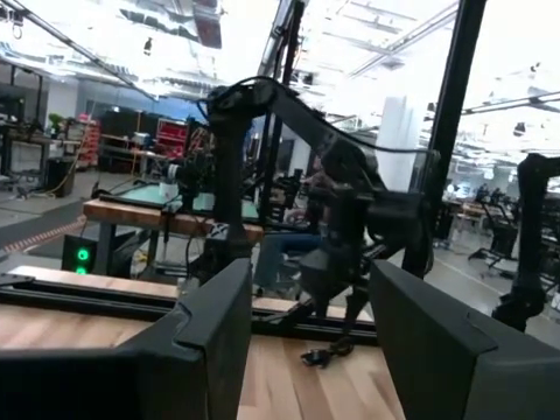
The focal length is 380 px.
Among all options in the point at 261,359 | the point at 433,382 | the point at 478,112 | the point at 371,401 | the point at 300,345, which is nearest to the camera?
the point at 433,382

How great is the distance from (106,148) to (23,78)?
4.675 ft

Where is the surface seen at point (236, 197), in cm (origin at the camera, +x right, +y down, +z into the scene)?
(-8.1, -2.3, 70.1)

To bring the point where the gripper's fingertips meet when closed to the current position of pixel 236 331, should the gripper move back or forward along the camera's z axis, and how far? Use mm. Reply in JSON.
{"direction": "back", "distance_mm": 26}

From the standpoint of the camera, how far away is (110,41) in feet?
16.474

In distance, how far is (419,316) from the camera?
0.076 meters

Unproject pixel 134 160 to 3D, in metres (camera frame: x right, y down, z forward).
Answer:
(-2.030, -0.693, 5.310)

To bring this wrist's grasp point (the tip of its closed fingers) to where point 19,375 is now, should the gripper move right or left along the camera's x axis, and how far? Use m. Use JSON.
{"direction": "left", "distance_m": 0.036}

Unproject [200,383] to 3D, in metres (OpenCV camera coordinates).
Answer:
(-0.013, 0.028, 0.060)

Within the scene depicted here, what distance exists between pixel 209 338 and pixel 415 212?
500 mm

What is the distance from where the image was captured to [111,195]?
1.799m

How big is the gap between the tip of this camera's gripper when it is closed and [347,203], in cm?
45.2

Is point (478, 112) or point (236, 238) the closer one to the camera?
point (236, 238)

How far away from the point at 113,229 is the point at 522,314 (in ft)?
5.384

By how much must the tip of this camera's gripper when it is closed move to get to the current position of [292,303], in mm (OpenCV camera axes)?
(13, 172, 662)

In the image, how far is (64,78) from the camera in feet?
17.042

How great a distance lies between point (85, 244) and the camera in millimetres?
2111

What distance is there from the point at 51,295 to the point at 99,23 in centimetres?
538.8

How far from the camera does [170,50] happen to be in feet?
16.673

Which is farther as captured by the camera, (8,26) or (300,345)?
(8,26)

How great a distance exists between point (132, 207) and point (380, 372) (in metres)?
1.394

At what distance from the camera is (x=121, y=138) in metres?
5.254

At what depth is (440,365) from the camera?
0.068 metres

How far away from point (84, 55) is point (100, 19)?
1.749ft

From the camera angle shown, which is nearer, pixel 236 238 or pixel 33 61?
pixel 236 238

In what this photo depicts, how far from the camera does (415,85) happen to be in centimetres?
443.2

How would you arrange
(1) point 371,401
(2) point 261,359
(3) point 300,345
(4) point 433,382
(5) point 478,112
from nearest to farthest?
(4) point 433,382 → (1) point 371,401 → (2) point 261,359 → (3) point 300,345 → (5) point 478,112
